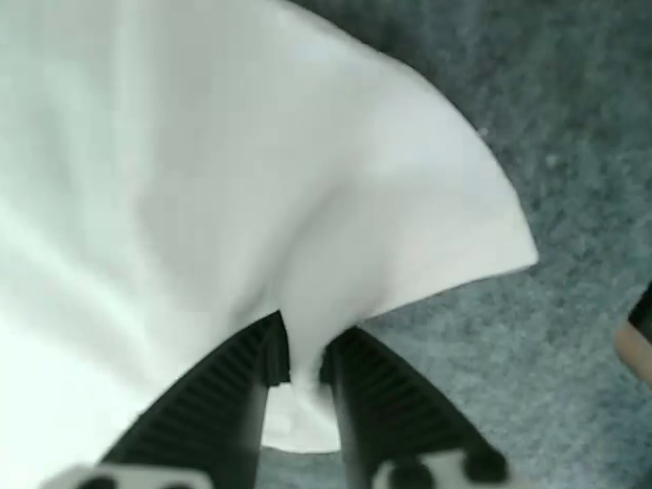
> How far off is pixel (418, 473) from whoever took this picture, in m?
about 0.073 m
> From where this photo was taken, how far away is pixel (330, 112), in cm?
about 10.9 cm
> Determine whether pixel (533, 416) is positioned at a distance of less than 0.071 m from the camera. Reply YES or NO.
NO
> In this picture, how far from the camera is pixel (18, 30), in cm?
about 10.5 cm
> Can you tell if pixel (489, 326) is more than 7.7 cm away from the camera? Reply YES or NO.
YES
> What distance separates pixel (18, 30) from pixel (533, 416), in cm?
about 19.2 cm
